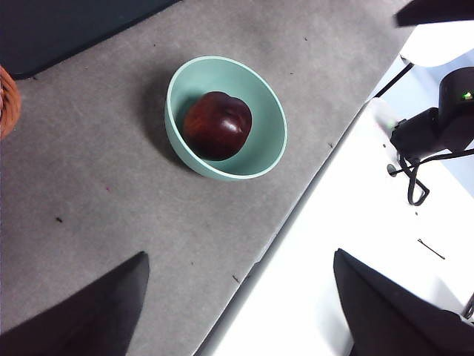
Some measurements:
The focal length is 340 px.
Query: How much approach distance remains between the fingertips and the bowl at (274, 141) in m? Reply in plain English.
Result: 0.222 metres ahead.
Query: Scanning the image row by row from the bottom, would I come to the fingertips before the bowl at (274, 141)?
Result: Yes.
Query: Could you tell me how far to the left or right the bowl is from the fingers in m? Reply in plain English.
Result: Looks like 0.031 metres right.
